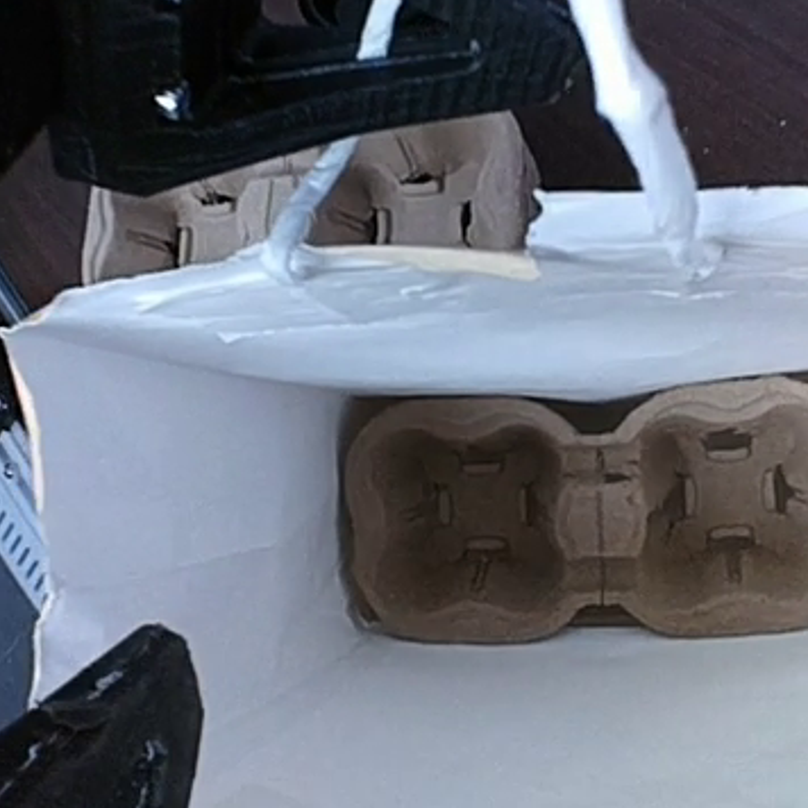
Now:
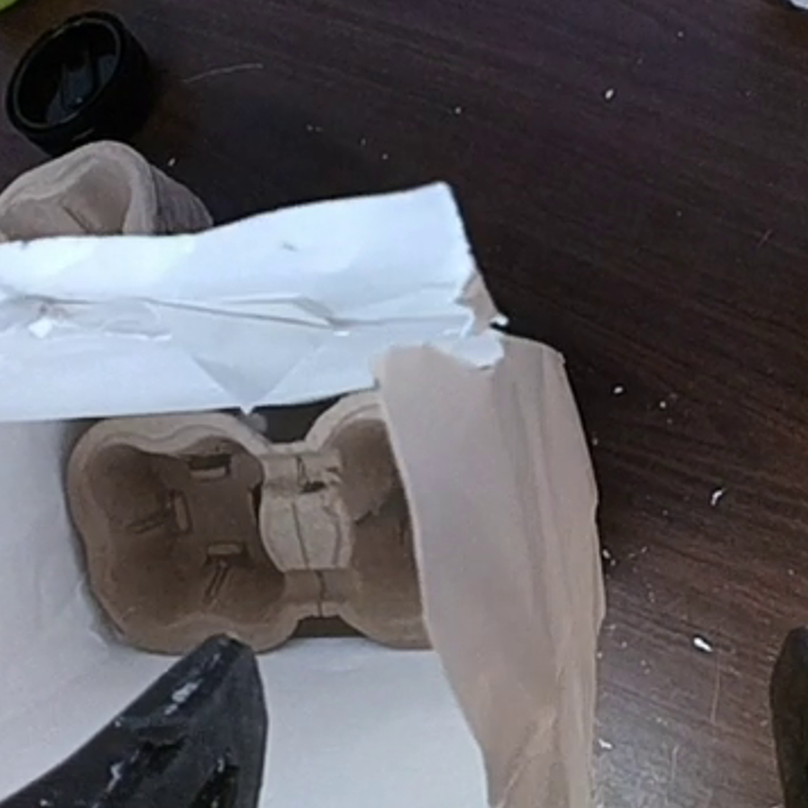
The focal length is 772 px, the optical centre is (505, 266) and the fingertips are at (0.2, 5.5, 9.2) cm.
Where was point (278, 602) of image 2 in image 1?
[554, 592]
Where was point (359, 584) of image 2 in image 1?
[641, 575]
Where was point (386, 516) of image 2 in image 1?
[664, 514]
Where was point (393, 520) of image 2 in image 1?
[666, 519]
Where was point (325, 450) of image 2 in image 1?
[633, 443]
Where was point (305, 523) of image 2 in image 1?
[607, 511]
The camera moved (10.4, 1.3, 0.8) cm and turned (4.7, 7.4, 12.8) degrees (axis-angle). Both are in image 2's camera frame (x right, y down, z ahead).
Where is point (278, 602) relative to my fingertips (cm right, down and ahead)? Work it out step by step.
In image 1: (554, 592)
Lens distortion: too large to triangulate
Estimated depth ≈ 28.9 cm
Right of the camera ≈ -9.4 cm
Down from the camera ≈ 13.9 cm
From the fingertips = (right, down, depth) - fingertips = (-9.4, 13.9, 28.9) - (0.2, 5.5, 9.2) = (-9.6, 8.4, 19.7) cm
Would closing now pinch that exact spot? no
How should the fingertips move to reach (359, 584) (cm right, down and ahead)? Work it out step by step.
In image 1: (641, 575)
Lens distortion: too large to triangulate
Estimated depth ≈ 28.0 cm
Right of the camera ≈ -5.7 cm
Down from the camera ≈ 12.4 cm
From the fingertips = (right, down, depth) - fingertips = (-5.7, 12.4, 28.0) - (0.2, 5.5, 9.2) = (-5.9, 6.9, 18.8) cm
Would closing now pinch that exact spot? no
